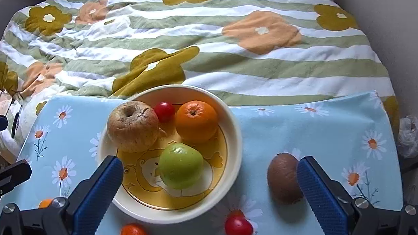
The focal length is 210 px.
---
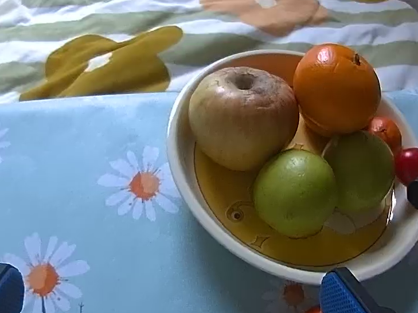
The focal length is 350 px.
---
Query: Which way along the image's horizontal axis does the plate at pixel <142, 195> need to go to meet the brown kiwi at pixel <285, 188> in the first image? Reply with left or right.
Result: Right.
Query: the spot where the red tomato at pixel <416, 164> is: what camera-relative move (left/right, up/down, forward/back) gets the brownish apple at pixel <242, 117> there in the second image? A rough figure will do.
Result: Right 13 cm, down 3 cm, forward 1 cm.
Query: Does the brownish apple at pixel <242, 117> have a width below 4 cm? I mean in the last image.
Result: Nope.
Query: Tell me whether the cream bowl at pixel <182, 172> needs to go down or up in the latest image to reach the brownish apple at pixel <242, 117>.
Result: Up.
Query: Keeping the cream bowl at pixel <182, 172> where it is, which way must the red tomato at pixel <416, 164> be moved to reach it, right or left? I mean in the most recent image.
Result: Left.
